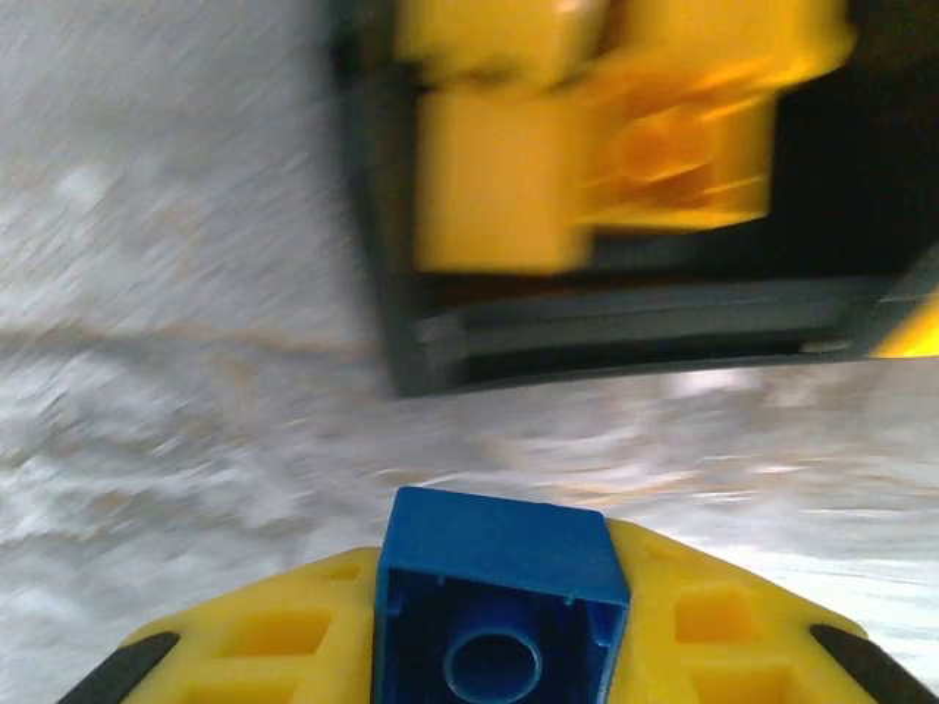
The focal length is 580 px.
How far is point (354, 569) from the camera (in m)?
0.078
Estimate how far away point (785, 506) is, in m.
0.175
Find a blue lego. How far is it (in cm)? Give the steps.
Location: (503, 594)
Opposite edges: (376, 594), (628, 605)
Span in the image = √((628 − 376)² + (605 − 594)²) = 252 px
Real span ≈ 3.0 cm
Distance from the camera = focal length × real span / span in the image = 580 × 3.0 / 252 = 6.9 cm
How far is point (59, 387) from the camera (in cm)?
15.5
